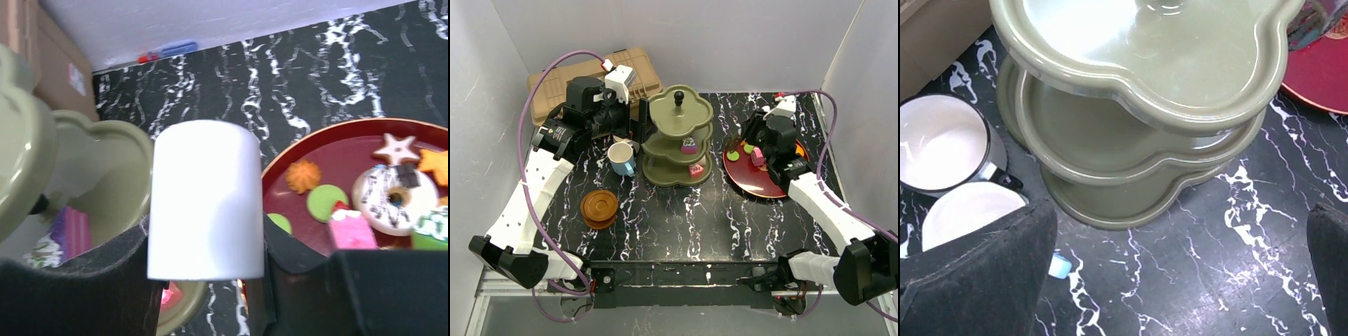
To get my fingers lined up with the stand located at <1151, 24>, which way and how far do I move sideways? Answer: 1.9 centimeters left
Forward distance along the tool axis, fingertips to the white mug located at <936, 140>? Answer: 17.1 centimeters
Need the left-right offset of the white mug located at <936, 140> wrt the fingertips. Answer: 22.3 centimeters left
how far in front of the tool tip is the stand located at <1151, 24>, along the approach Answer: 14.4 centimeters
